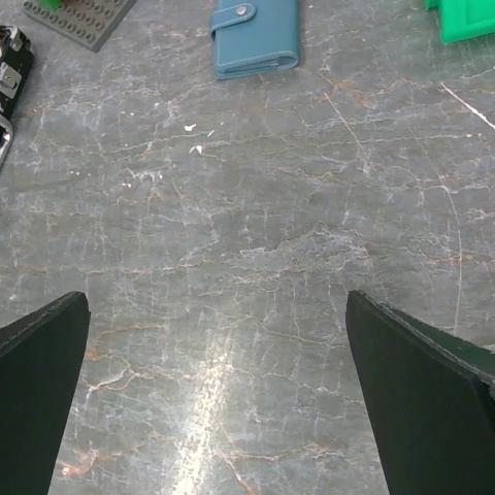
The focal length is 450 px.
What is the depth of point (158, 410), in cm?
34.3
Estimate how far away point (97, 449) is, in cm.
34.9
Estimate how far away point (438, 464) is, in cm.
8.8
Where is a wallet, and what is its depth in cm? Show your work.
Location: (254, 25)
Endpoints: (213, 39), (298, 39)
Apparent size = 298 - 213 = 85 px
Actual size ≈ 7.6 cm
Depth = focal length × actual size / apparent size = 450 × 7.6 / 85 = 40.2 cm
